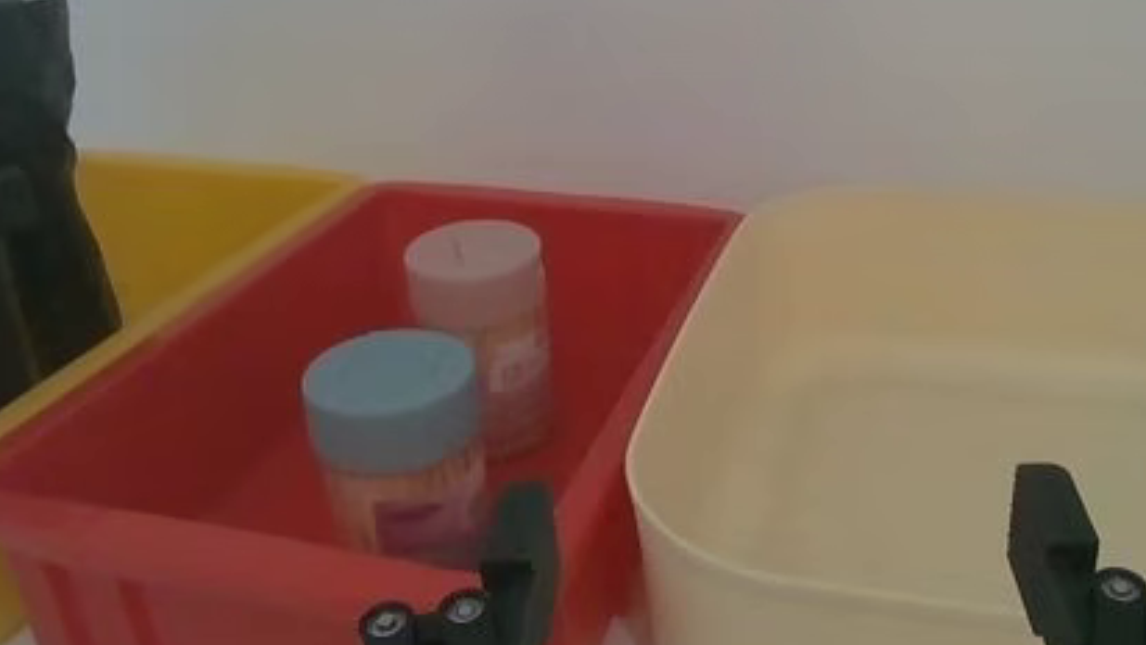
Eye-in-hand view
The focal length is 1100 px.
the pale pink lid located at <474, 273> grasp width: 4.5 cm
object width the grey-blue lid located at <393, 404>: 4.8 cm
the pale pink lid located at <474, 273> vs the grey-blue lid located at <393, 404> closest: the grey-blue lid
